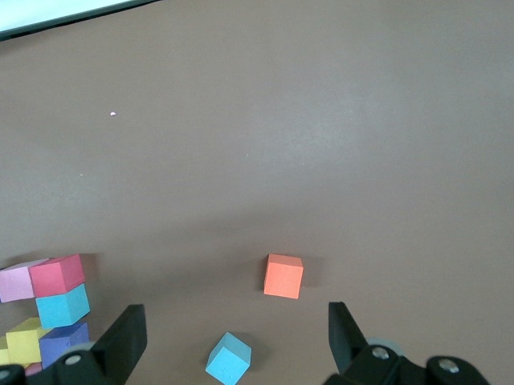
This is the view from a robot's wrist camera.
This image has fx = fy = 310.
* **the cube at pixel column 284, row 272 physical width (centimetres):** 6.4
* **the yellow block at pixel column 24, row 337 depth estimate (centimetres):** 58.5
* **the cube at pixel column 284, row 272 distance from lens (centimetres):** 55.0
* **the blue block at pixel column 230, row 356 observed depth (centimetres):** 56.6
